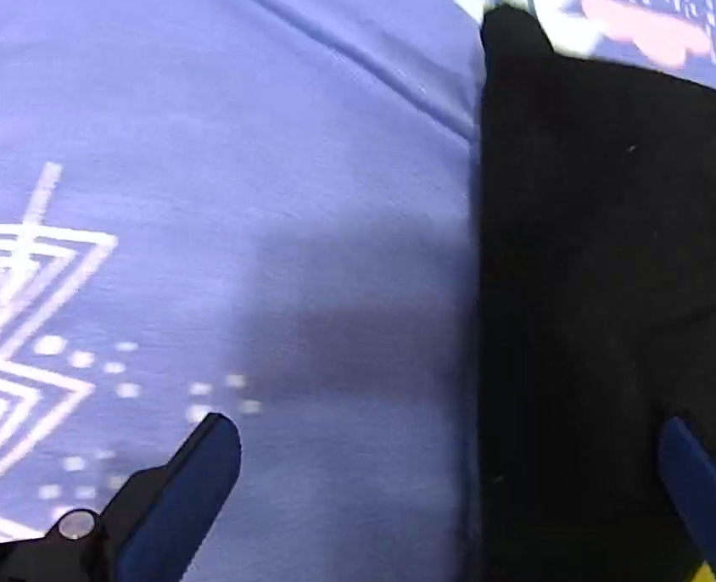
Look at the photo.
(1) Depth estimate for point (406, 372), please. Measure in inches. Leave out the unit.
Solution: 7
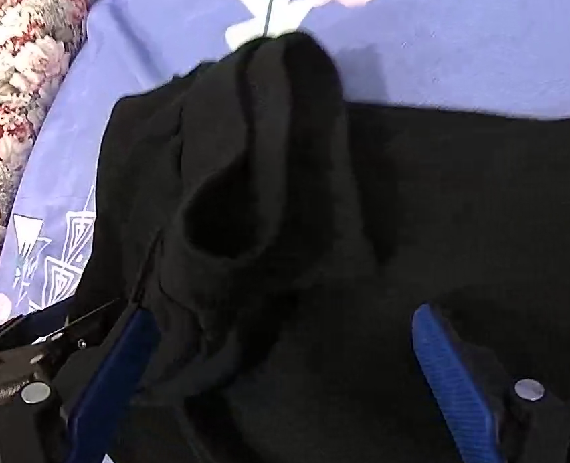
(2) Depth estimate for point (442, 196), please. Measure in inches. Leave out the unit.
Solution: 6
